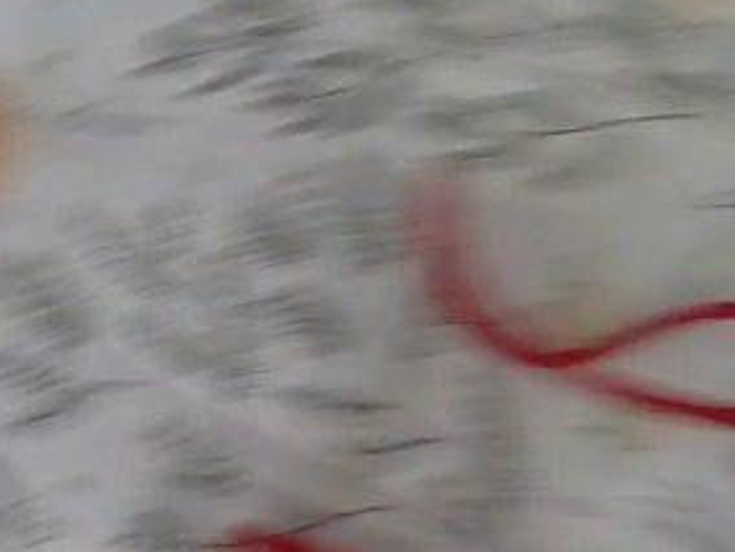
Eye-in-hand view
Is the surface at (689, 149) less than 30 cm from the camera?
Yes
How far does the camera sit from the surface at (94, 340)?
About 17.7 cm
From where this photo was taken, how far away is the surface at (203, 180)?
About 17.8 cm
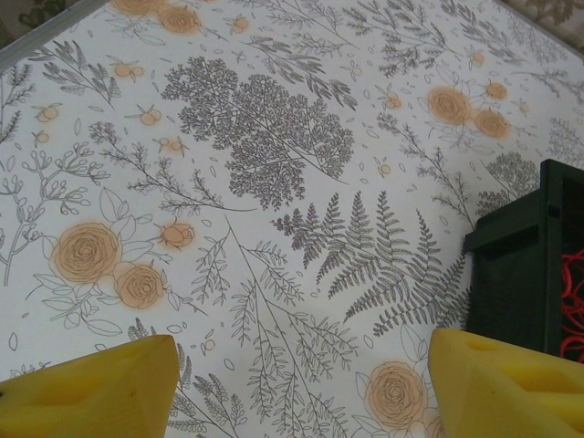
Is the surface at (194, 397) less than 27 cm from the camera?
Yes
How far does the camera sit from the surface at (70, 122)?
About 25.0 cm
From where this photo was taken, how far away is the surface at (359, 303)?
About 24.0 cm
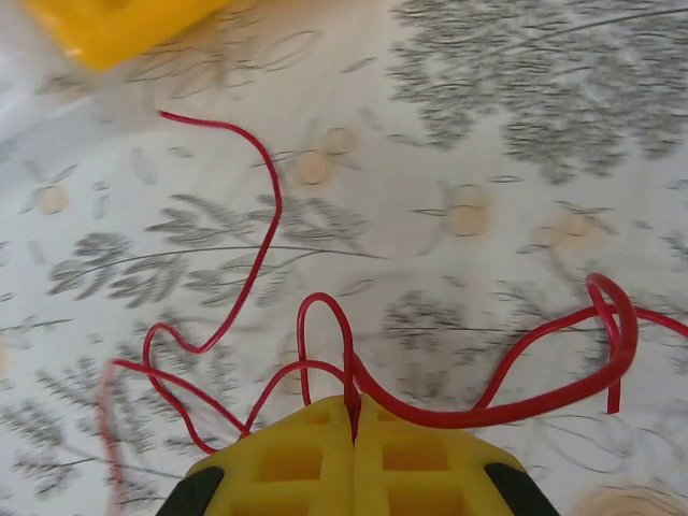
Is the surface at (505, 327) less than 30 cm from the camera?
Yes
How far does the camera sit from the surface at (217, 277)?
About 13.1 cm
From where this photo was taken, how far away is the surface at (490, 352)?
About 12.0 cm
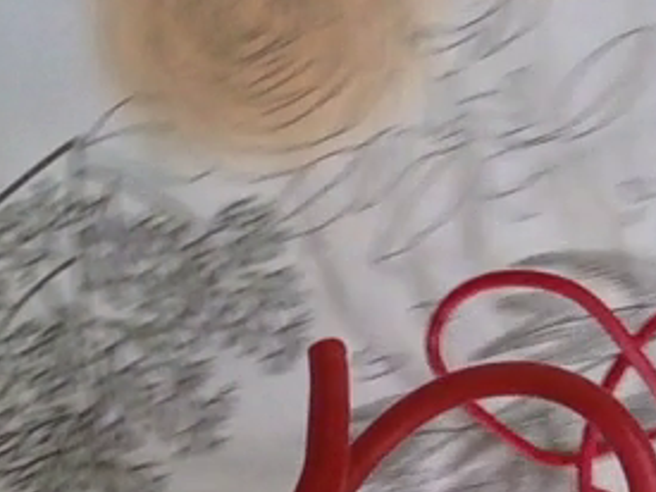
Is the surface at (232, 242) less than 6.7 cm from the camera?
No
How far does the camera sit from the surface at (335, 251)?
About 12.4 cm
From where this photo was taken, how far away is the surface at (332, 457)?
About 7.8 cm
